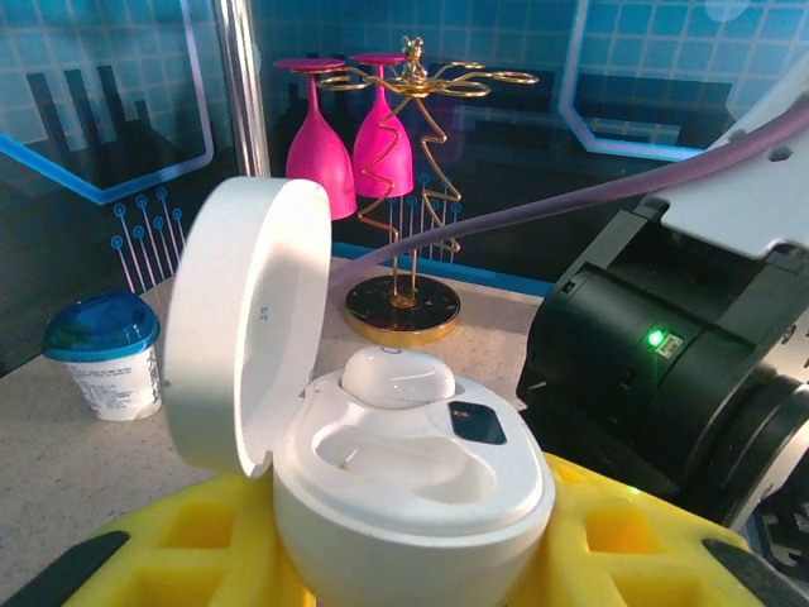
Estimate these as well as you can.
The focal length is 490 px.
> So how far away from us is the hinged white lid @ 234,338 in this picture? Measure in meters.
0.049 meters.
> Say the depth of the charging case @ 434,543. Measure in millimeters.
About 52 millimeters.
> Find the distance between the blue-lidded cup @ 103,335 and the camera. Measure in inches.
Its depth is about 17.3 inches.
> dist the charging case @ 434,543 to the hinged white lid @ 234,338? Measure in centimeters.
approx 3.0 centimeters
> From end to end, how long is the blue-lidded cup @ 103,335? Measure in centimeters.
About 12.5 centimeters.
